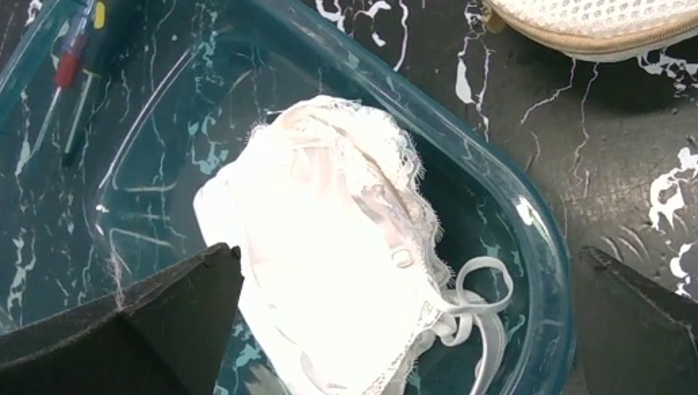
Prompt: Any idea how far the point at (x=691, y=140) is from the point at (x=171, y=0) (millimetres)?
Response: 366 mm

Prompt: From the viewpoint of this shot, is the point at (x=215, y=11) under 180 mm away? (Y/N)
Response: N

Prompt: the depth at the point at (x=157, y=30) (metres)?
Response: 0.450 m

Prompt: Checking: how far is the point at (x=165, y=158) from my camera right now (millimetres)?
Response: 430 mm

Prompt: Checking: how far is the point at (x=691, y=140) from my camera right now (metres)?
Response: 0.265 m

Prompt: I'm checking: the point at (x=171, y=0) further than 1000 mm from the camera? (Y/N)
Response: N

